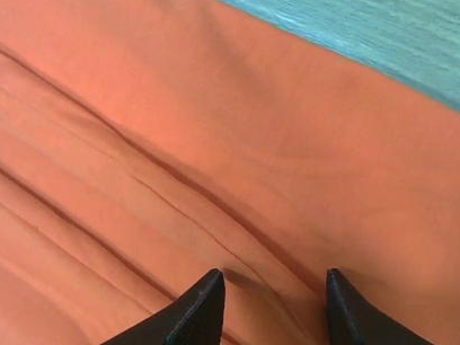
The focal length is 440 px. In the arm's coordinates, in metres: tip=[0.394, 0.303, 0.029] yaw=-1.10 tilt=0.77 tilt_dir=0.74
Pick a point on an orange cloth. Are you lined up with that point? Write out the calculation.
Orange cloth: at (133, 136)
Where the gripper would land if lowered vertically: (275, 276)
Error right in the image ≈ -0.052 m
Error up in the image ≈ 0.049 m
Image right, in the arm's axes = (cos(yaw), sin(yaw)) = (cos(-1.10), sin(-1.10)) = (0.454, -0.891)
Image up, in the arm's axes = (-sin(yaw), cos(yaw)) = (0.891, 0.454)
Move = error right × image right + error up × image up = -0.052 × (0.454, -0.891) + 0.049 × (0.891, 0.454) = (0.020, 0.069) m
Goal = tip + move = (0.394, 0.303) + (0.020, 0.069) = (0.414, 0.372) m
Length of the move = √(0.020² + 0.069²) = 0.072 m
Lined up (within 0.02 m)? 0.072 ≥ 0.02, so no
